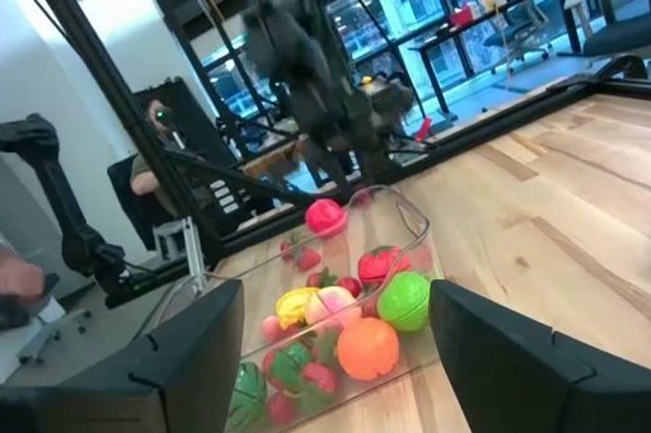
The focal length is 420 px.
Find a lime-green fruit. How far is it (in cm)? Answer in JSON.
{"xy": [404, 296], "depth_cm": 30.4}
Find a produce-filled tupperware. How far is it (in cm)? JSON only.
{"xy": [337, 335], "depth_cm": 30.7}
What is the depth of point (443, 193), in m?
0.606
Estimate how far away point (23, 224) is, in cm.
415.6
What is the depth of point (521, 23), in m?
3.418
